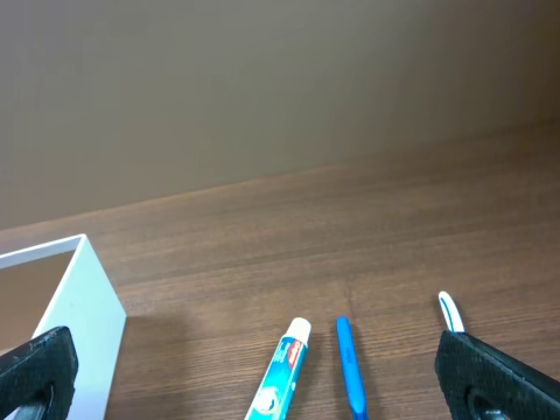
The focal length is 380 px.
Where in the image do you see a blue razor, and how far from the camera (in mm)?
[347, 364], 272 mm

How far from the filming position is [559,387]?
2.62 inches

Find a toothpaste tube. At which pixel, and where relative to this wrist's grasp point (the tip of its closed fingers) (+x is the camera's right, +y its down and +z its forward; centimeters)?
(284, 372), offset (0.7, 8.2, 17.7)

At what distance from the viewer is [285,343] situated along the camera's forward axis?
0.292 metres

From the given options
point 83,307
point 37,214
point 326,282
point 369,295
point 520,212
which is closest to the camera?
point 83,307

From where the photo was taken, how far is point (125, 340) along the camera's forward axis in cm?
35.2

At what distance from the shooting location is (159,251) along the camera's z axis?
0.479 meters

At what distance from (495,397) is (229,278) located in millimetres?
346

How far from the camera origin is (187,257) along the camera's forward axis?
457 millimetres

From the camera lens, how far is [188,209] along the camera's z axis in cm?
57.1

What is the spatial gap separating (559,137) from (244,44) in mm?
476

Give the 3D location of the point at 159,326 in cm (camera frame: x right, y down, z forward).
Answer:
(-11.7, 11.2, 36.1)

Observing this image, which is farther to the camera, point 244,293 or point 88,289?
point 244,293

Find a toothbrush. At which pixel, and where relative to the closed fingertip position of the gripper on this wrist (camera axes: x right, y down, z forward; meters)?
[447, 309], offset (0.139, 0.046, 0.215)

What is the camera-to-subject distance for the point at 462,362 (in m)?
0.087

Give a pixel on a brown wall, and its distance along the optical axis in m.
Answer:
(245,95), 0.562 m

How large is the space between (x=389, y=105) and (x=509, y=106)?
19.4 cm

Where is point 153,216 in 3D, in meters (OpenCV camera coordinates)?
(-0.194, 0.010, 0.571)

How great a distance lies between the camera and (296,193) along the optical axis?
0.554 meters

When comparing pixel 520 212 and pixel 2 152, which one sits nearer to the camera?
pixel 520 212

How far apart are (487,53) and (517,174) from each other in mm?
198
